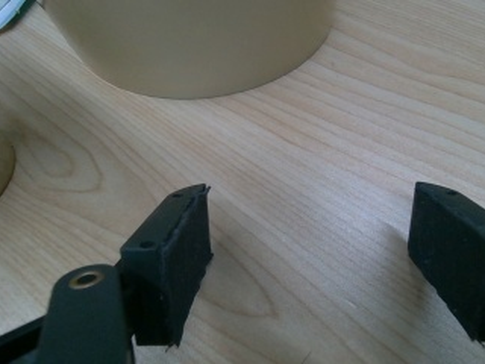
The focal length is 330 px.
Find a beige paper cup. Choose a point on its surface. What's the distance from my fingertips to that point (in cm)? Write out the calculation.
Where the fingertips would meet: pixel (307, 201), depth ≈ 11.2 cm
Beige paper cup: pixel (172, 49), depth ≈ 11.6 cm
Forward = object depth − fingertip depth = 11.6 − 11.2 = 0.4 cm
Right of the fingertips ≈ -4.8 cm
Down from the fingertips ≈ -5.4 cm
Straight-line distance = √(forward² + right² + down²) = √(0.4² + (-4.8)² + (-5.4)²) = 7.2 cm
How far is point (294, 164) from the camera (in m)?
0.122
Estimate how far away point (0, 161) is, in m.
0.117
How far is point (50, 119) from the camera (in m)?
0.135
